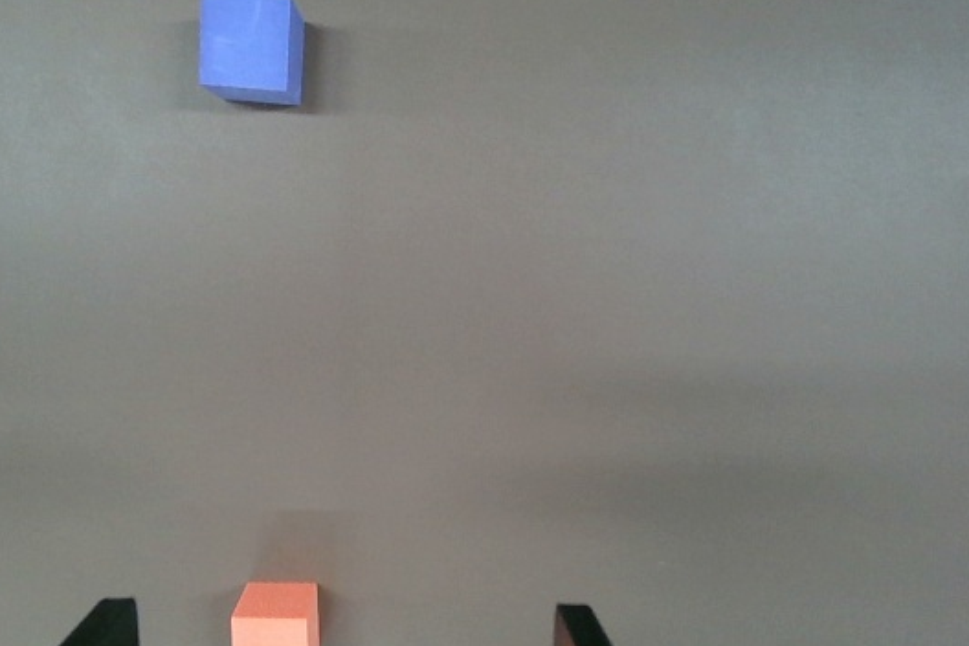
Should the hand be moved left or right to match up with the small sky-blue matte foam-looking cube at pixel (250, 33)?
Left.
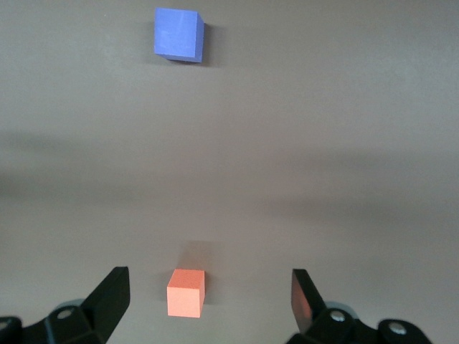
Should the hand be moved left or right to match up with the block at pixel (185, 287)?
Left.
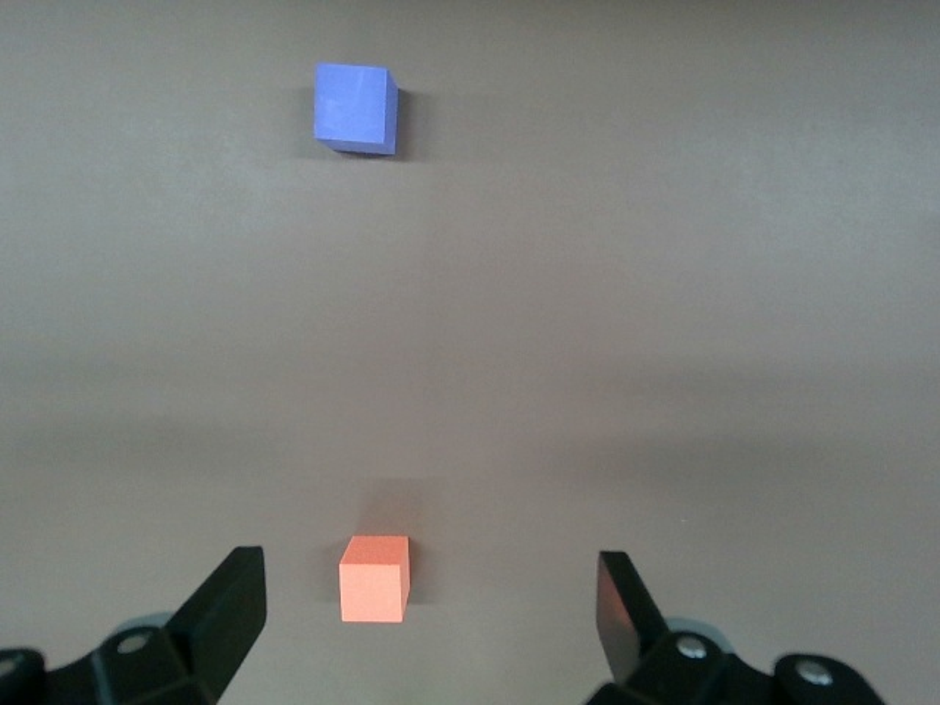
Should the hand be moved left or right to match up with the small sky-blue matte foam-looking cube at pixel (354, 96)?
Left.
